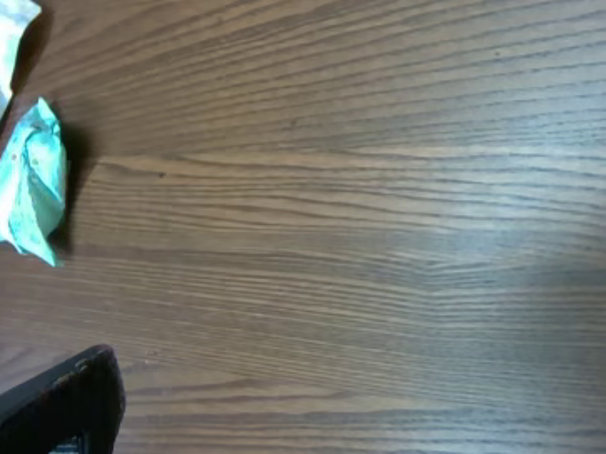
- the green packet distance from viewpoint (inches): 16.4
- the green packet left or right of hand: left
